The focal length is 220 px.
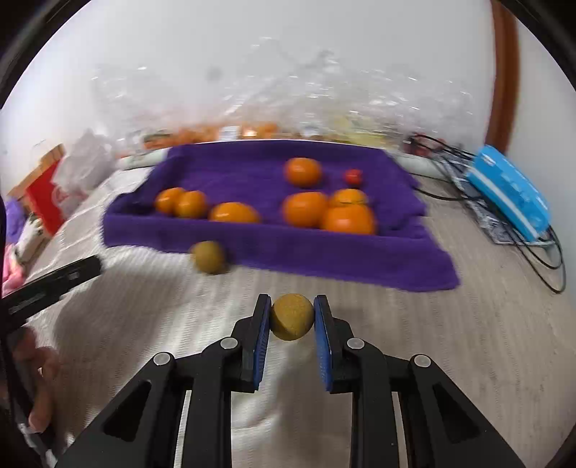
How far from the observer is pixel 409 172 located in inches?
12.55

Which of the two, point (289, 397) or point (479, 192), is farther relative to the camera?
point (479, 192)

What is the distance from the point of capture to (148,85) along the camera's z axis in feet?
0.918

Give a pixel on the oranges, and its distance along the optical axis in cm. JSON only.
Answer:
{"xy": [306, 209], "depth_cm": 19.0}

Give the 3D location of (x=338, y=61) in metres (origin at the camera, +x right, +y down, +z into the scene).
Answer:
(0.094, -0.376, 0.332)

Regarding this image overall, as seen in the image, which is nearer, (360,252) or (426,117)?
(360,252)

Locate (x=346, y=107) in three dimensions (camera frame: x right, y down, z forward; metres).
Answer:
(0.096, -0.247, 0.335)

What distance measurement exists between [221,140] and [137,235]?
0.278 m

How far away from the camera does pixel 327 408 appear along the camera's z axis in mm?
106

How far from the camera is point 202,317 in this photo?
153mm

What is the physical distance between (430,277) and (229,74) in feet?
1.557

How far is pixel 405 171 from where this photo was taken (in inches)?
11.03

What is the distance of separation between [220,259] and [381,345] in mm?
142

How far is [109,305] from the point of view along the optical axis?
0.154 meters

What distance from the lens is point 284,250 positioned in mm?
174

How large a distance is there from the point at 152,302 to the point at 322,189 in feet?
0.738

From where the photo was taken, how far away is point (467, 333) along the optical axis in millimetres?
129

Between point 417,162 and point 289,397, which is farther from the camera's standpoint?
point 417,162
